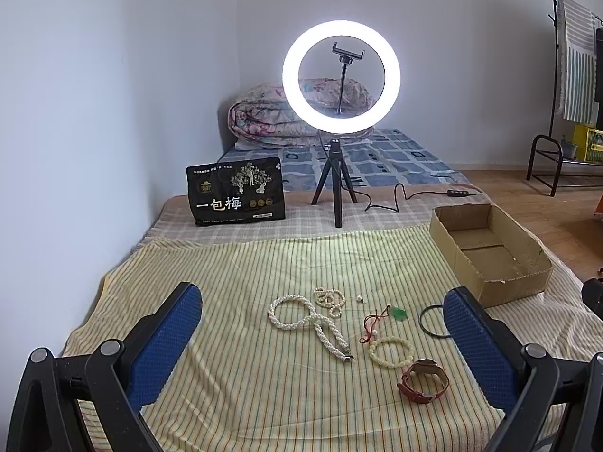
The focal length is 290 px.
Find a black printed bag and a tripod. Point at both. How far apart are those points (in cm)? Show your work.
Black printed bag: pixel (236, 197), depth: about 66.6 cm
Tripod: pixel (336, 173), depth: about 67.2 cm
Gap in the image plane: about 24.0 cm
Depth gap = 67.2 - 66.6 = 0.6 cm
Straight-line distance = sqrt(gap in the image plane^2 + depth gap^2) = sqrt(24.0^2 + 0.6^2) = 24.0 cm
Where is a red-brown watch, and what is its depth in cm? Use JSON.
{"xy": [423, 381], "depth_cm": 29.7}
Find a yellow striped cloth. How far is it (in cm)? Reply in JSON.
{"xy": [243, 284], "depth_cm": 47.8}
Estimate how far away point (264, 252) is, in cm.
56.7
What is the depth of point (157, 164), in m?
0.711
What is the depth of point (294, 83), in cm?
58.0
